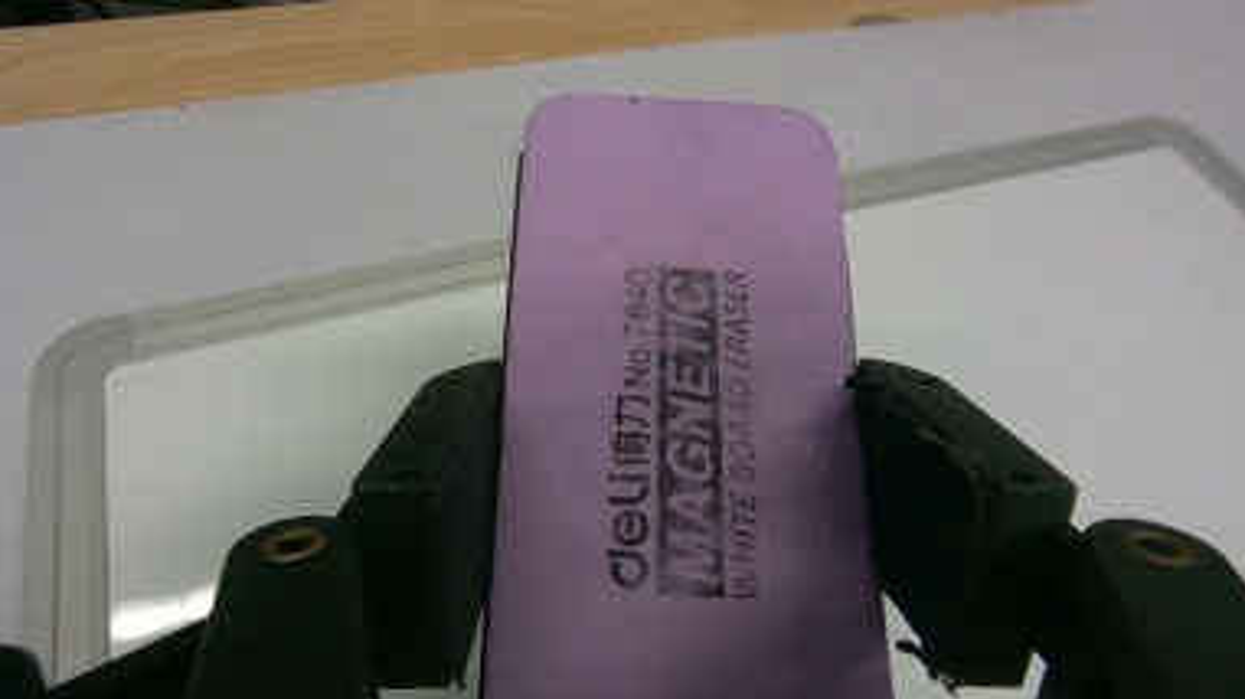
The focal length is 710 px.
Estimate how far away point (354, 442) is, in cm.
20.2
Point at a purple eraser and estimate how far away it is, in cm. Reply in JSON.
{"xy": [684, 632], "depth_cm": 8.0}
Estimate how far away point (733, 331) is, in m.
0.094
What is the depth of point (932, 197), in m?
0.279
